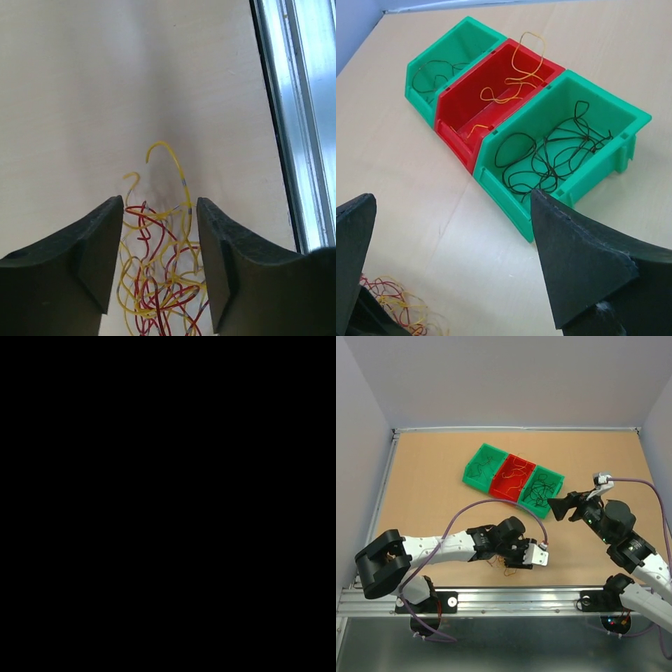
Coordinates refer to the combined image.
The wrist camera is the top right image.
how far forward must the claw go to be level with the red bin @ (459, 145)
The approach-axis offset between the TCP and the red bin @ (459, 145) is 8 in.
